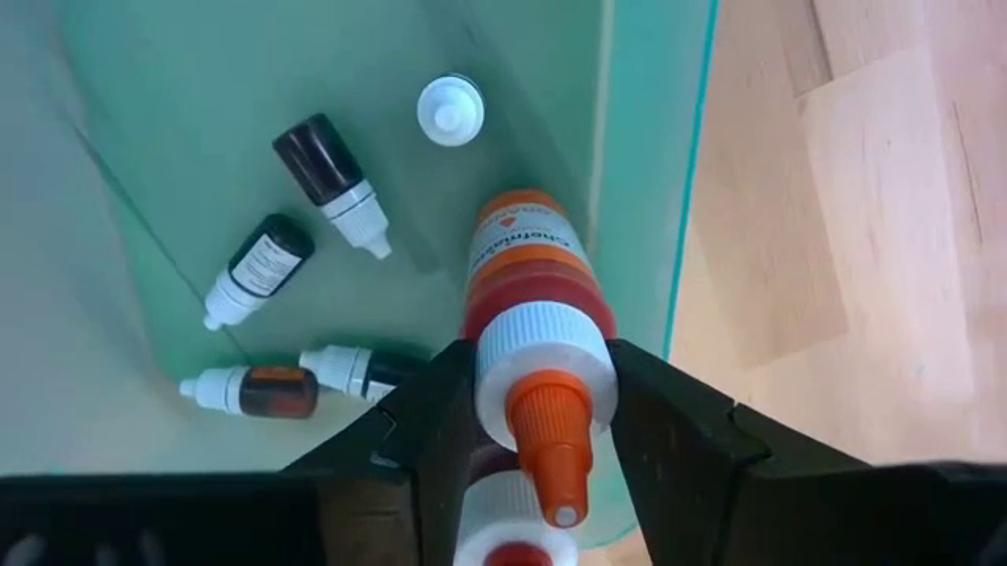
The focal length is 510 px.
Query: How wide does the white cap at 449,107 measure? In centimeters, please.
Result: Around 1.8 centimetres
Query: What's the camera depth reading for the white cap at 449,107? In centimeters, please.
Result: Around 13.6 centimetres
